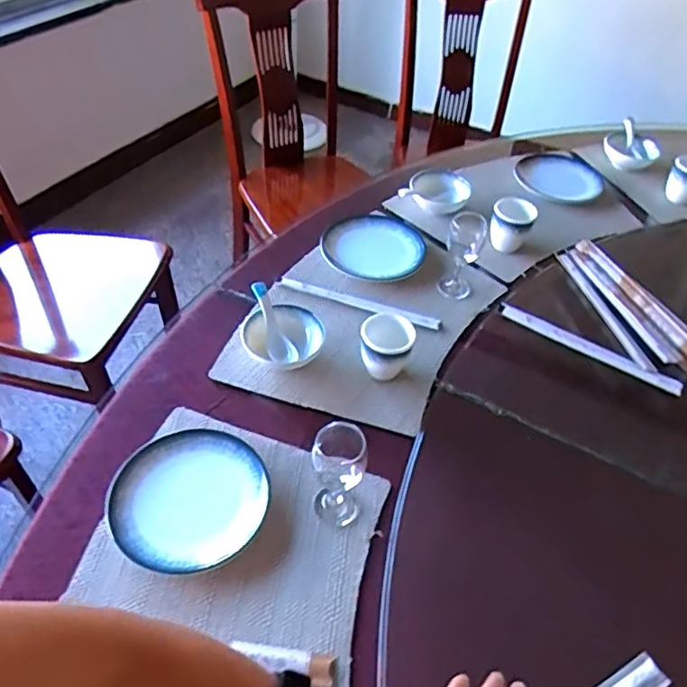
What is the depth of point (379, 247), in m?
1.023
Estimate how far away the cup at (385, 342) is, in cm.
81.3
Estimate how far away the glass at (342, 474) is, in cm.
65.0
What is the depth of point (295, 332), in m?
0.819
